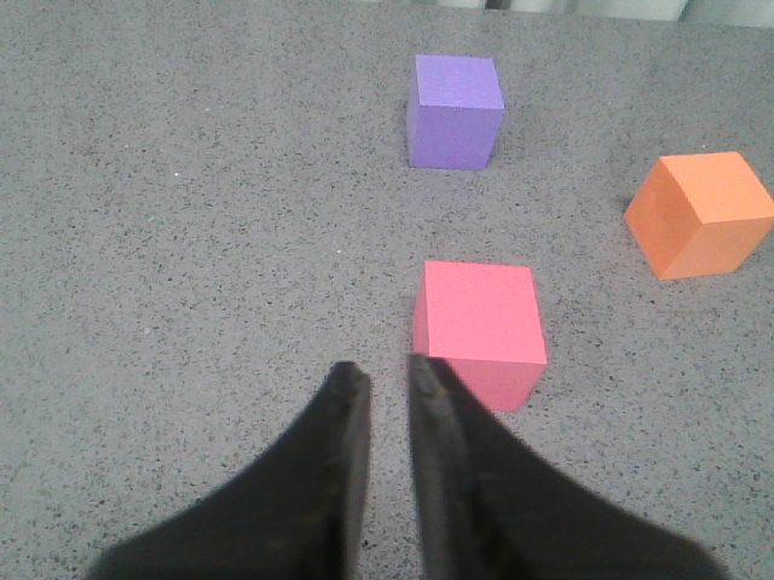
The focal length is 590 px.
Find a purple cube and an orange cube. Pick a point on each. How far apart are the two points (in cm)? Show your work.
Purple cube: at (455, 111), depth: about 41.9 cm
Orange cube: at (699, 214), depth: about 37.2 cm
Gap in the image plane: about 16.5 cm
Depth gap = 41.9 - 37.2 = 4.7 cm
Straight-line distance = sqrt(gap in the image plane^2 + depth gap^2) = sqrt(16.5^2 + 4.7^2) = 17.2 cm
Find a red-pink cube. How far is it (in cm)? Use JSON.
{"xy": [477, 317], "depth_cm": 30.9}
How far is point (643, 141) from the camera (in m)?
0.505
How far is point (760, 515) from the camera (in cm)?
32.1
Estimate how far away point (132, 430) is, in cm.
31.8
